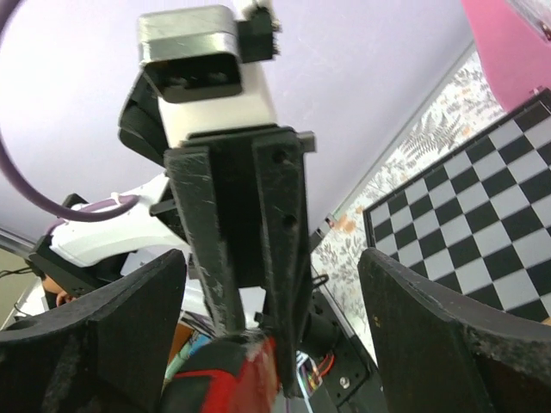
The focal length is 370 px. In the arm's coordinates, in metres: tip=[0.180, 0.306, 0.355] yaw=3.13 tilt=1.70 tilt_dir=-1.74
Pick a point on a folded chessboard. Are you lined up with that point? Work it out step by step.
Folded chessboard: at (525, 215)
Going straight down, the gripper lands: right of the image
Error right in the image: about 0.060 m, ignoring height (the point only appears left of the landing spot because of the viewpoint)
Error up in the image: about 0.223 m
Image right, in the arm's axes = (cos(yaw), sin(yaw)) = (cos(3.13), sin(3.13)) = (-1.000, 0.012)
Image up, in the arm's axes = (-sin(yaw), cos(yaw)) = (-0.012, -1.000)
Move = error right * image right + error up * image up = 0.060 * (-1.000, 0.012) + 0.223 * (-0.012, -1.000) = (-0.063, -0.222) m
Target = tip + move = (0.180, 0.306) + (-0.063, -0.222) = (0.117, 0.084) m
Length of the move = sqrt((-0.063)^2 + (-0.222)^2) = 0.231 m
Lined up (within 0.02 m)? 0.231 >= 0.02, so no
